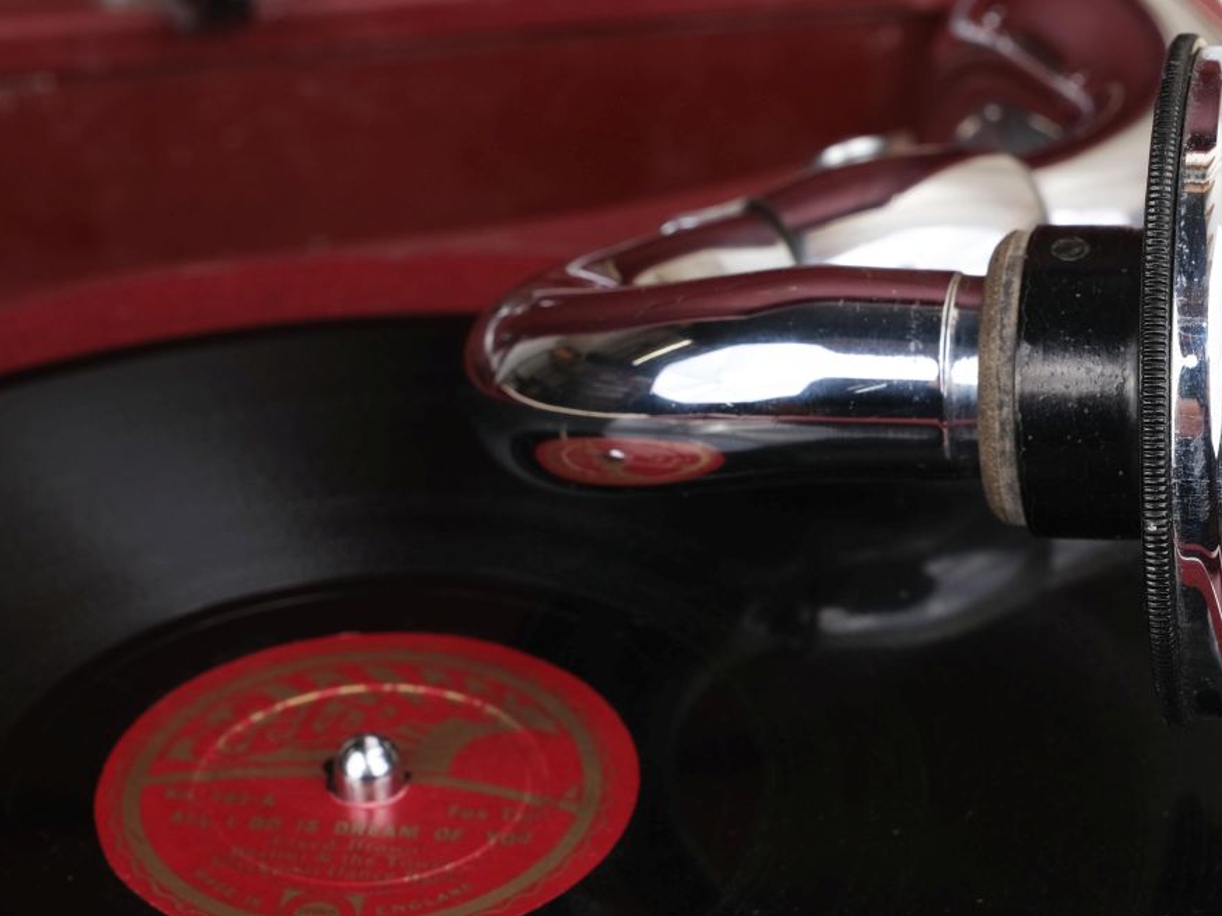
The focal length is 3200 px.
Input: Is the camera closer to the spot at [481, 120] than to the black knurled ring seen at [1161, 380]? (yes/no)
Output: no
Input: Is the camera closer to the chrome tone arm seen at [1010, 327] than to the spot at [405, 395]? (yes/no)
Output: yes
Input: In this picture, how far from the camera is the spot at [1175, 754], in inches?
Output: Roughly 11.1 inches.
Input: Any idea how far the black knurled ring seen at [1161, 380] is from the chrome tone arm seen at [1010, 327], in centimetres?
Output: About 2.6 centimetres.
